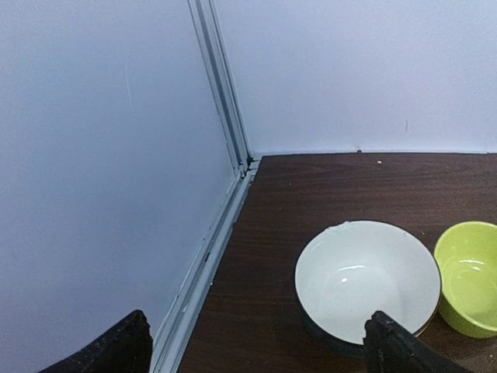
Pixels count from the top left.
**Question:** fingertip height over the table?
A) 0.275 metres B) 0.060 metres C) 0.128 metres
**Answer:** C

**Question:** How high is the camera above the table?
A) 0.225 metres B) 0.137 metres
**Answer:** A

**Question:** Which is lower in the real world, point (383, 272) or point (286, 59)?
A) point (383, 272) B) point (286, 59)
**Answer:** A

